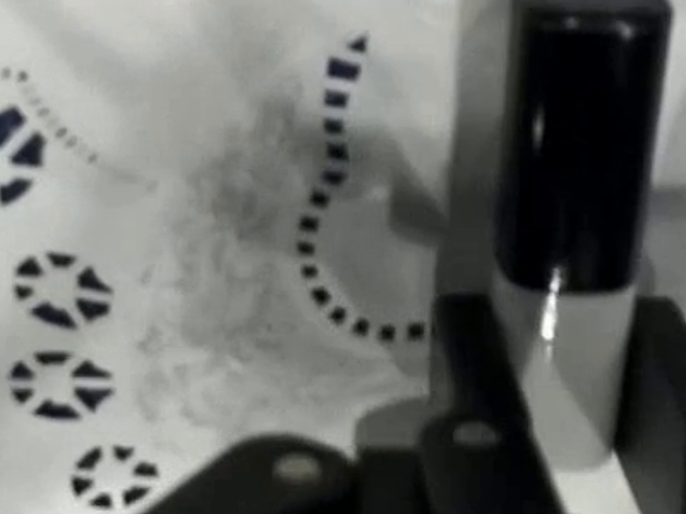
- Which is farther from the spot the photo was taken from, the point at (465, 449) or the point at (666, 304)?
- the point at (666, 304)
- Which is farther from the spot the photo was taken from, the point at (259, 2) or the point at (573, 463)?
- the point at (573, 463)
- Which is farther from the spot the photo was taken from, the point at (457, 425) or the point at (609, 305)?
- the point at (609, 305)
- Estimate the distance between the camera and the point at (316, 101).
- 14.9 centimeters
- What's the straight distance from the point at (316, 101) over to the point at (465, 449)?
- 4.7 centimeters
